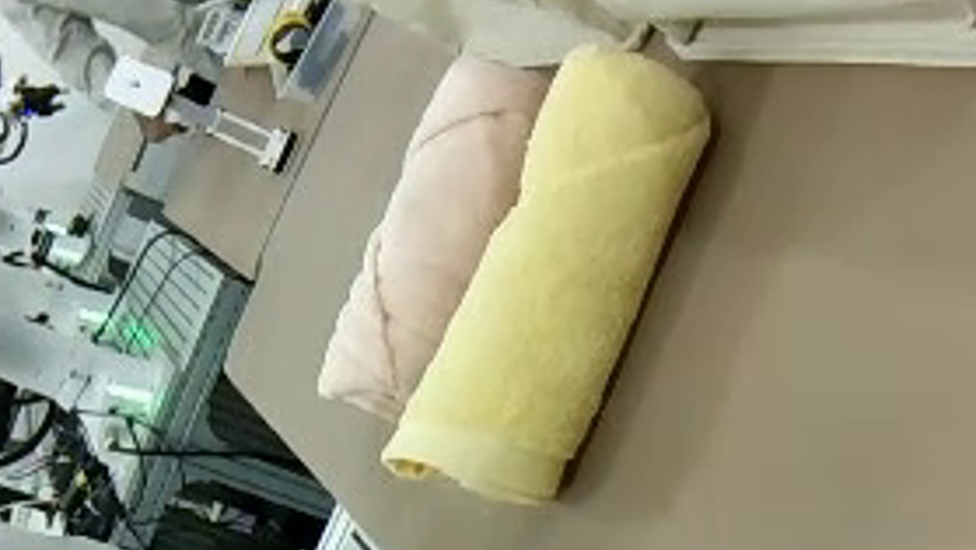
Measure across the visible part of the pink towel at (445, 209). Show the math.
Real size ≈ 21.1 cm
Opposite edges: (361, 408), (507, 67)
Size in pixels = √((507 - 361)² + (408 - 67)²) = 371 px
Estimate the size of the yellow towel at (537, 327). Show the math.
Real size ≈ 20.8 cm
Opposite edges: (465, 485), (658, 65)
Size in pixels = √((658 - 465)² + (485 - 65)²) = 462 px
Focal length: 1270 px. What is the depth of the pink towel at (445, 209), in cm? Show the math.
Depth = focal length × real size / size in pixels = 1270 × 21.1 / 371 = 72.2 cm
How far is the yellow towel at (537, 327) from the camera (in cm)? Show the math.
Depth = focal length × real size / size in pixels = 1270 × 20.8 / 462 = 57.2 cm
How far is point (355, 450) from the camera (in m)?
0.837
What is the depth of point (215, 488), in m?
2.136
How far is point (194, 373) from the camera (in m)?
2.082
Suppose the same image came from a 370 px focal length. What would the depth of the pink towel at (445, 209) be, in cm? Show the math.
Depth = focal length × real size / size in pixels = 370 × 21.1 / 371 = 21.0 cm
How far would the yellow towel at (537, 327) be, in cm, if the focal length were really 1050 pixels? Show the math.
Depth = focal length × real size / size in pixels = 1050 × 20.8 / 462 = 47.3 cm
